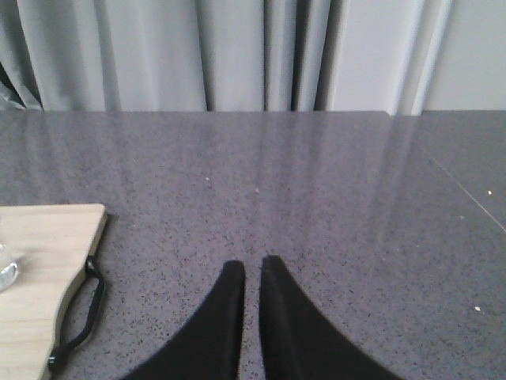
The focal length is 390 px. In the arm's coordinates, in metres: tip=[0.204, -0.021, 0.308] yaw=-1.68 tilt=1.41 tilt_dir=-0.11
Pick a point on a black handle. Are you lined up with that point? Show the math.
Black handle: at (60, 352)
Where the gripper would land if it went straight down: (258, 287)
Gap right in the image ≈ -0.146 m
Gap up in the image ≈ 0.107 m (measured in the arm's xy plane; from this camera angle, the point appears below the landing spot)
Image right, in the arm's axes = (cos(yaw), sin(yaw)) = (cos(-1.68), sin(-1.68)) = (-0.109, -0.994)
Image up, in the arm's axes = (-sin(yaw), cos(yaw)) = (0.994, -0.109)
Move = gap right × image right + gap up × image up = -0.146 × (-0.109, -0.994) + 0.107 × (0.994, -0.109) = (0.122, 0.133) m
New position = tip + move = (0.204, -0.021) + (0.122, 0.133) = (0.326, 0.112) m
Length of the move = √(0.122² + 0.133²) = 0.180 m
Lined up (within 0.02 m)? 0.180 ≥ 0.02, so no
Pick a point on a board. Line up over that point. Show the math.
Board: at (51, 239)
Where the gripper would land if it went straight down: (258, 287)
Gap right in the image ≈ -0.201 m
Gap up in the image ≈ 0.226 m
Image right, in the arm's axes = (cos(yaw), sin(yaw)) = (cos(-1.68), sin(-1.68)) = (-0.109, -0.994)
Image up, in the arm's axes = (-sin(yaw), cos(yaw)) = (0.994, -0.109)
Move = gap right × image right + gap up × image up = -0.201 × (-0.109, -0.994) + 0.226 × (0.994, -0.109) = (0.247, 0.175) m
New position = tip + move = (0.204, -0.021) + (0.247, 0.175) = (0.451, 0.154) m
Length of the move = √(0.247² + 0.175²) = 0.303 m
Lined up before the move (within 0.02 m)? 0.303 ≥ 0.02, so no
